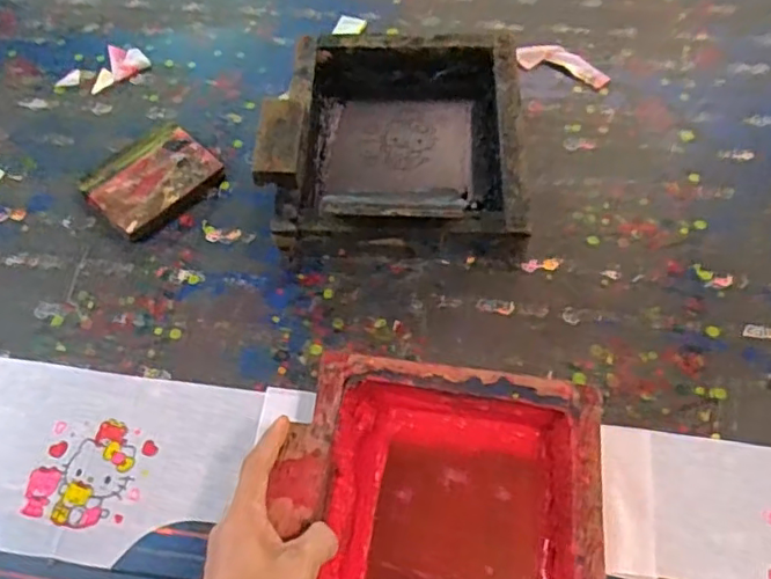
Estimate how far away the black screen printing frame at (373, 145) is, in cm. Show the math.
Opposite edges: (254, 145), (520, 145)
Real size ≈ 26.4 cm
Apparent size = 520 - 254 = 266 px
Focal length ≈ 650 px
Distance from the camera = focal length * real size / apparent size = 650 * 26.4 / 266 = 64.5 cm
